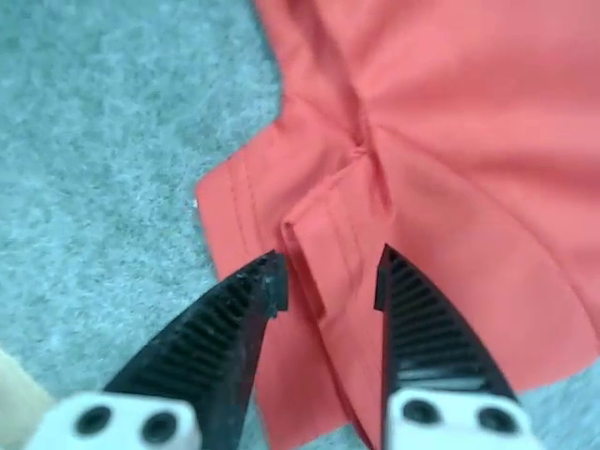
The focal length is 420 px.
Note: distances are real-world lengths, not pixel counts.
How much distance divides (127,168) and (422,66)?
9.7cm

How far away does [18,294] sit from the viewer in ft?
0.416

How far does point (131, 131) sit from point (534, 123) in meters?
0.136

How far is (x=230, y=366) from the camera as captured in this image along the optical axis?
92 mm

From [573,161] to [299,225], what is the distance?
0.347ft

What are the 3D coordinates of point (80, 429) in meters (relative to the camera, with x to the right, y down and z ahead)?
(-0.037, 0.036, 0.073)

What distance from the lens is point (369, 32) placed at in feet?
0.425

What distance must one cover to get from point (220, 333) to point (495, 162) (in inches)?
4.44

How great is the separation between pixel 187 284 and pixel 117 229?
0.093 ft

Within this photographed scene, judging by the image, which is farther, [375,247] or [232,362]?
[375,247]

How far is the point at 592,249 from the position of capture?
0.160m

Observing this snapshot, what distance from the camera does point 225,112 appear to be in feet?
0.419

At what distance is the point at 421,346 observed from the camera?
9.2 cm

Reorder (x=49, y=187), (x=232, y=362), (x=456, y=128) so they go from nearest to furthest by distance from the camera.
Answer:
1. (x=232, y=362)
2. (x=49, y=187)
3. (x=456, y=128)

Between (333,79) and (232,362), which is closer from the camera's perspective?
(232,362)

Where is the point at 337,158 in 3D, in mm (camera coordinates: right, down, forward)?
(14, -20, 139)

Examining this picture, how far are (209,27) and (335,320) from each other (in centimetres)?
10.4

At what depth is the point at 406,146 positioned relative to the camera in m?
0.142

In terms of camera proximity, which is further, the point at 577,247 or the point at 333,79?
the point at 577,247

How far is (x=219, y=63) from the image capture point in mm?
123

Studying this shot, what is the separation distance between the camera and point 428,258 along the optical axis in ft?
0.505

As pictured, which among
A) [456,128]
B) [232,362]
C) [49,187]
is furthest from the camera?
[456,128]

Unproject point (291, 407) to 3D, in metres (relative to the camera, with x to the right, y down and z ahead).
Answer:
(-0.001, 0.071, 0.161)
